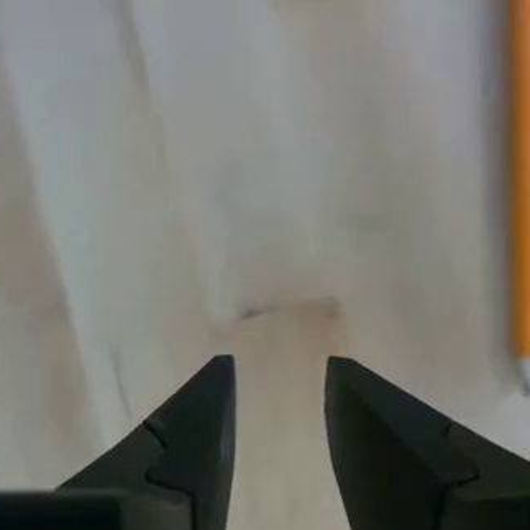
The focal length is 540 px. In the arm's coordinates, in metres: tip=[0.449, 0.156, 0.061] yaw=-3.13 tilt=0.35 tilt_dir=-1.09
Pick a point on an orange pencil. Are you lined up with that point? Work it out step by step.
Orange pencil: pixel (522, 196)
Going straight down, the gripper lands at: (305, 342)
Error right in the picture ≈ 0.066 m
Error up in the picture ≈ 0.046 m
Picture right, in the arm's axes = (cos(yaw), sin(yaw)) = (cos(-3.13), sin(-3.13)) = (-1.000, -0.012)
Picture up, in the arm's axes = (-sin(yaw), cos(yaw)) = (0.012, -1.000)
Move = error right · picture right + error up · picture up = 0.066 · (-1.000, -0.012) + 0.046 · (0.012, -1.000) = (-0.065, -0.047) m
New position = tip + move = (0.449, 0.156) + (-0.065, -0.047) = (0.384, 0.109) m
Distance to move = √((-0.065)² + (-0.047)²) = 0.080 m
Lined up (within 0.02 m)? 0.080 ≥ 0.02, so no
